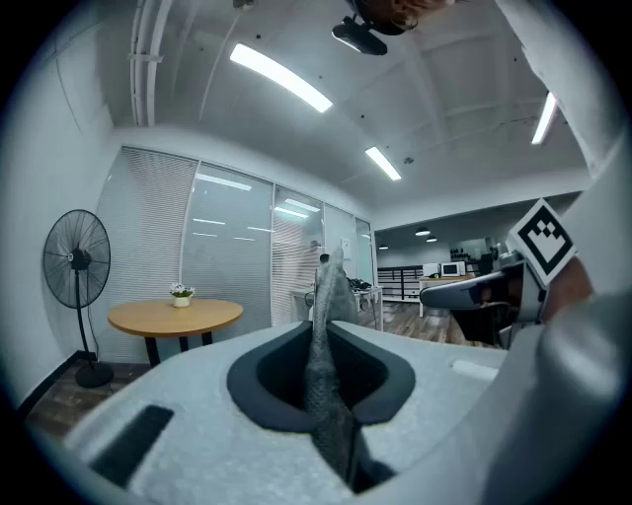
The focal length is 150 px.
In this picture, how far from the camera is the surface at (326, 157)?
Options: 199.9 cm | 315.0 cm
315.0 cm

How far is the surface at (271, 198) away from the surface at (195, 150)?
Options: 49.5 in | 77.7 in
49.5 in

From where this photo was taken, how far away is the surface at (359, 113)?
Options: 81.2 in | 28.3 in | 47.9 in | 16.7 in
81.2 in

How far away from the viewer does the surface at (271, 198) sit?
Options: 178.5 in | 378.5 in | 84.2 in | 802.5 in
84.2 in

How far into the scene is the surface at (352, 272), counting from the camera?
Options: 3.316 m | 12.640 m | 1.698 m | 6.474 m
3.316 m

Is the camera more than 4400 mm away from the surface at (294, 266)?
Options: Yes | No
No

